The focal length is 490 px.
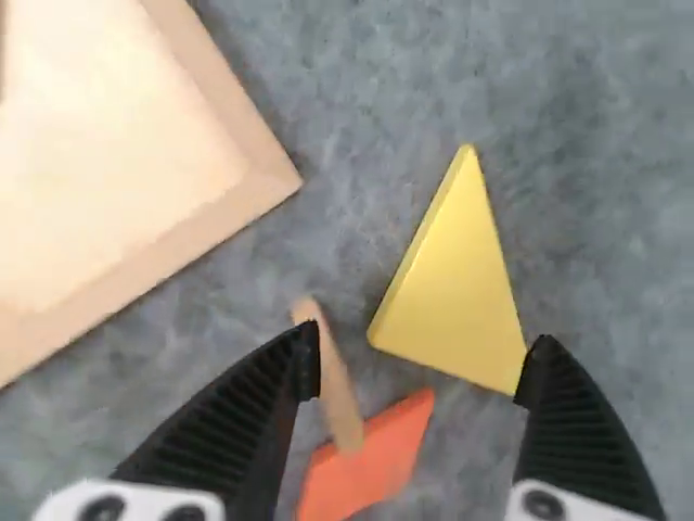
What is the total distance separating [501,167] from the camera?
0.527ft

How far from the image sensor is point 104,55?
0.418 ft

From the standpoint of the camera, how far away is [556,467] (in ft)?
0.265

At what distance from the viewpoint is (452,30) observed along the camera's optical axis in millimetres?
146

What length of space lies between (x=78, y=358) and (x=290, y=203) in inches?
3.12

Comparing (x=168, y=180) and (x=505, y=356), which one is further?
(x=505, y=356)

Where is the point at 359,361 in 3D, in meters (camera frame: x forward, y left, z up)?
(0.168, -0.001, -0.035)

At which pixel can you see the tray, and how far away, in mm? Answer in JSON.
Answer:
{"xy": [244, 201], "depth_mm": 137}

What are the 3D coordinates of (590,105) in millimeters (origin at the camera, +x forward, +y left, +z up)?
(162, -77, 51)

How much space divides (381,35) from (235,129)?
5.1cm

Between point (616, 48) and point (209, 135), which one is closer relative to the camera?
point (209, 135)

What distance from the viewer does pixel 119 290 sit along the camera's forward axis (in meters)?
0.137

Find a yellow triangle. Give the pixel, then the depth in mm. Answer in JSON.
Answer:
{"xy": [449, 289], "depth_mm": 158}

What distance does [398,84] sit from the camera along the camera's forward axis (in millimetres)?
147

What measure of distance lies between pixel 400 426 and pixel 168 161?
0.114 metres

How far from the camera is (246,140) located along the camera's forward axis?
133 millimetres

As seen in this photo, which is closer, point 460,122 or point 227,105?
point 227,105

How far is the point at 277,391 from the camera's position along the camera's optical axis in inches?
3.96

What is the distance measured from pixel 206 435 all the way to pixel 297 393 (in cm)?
2.8
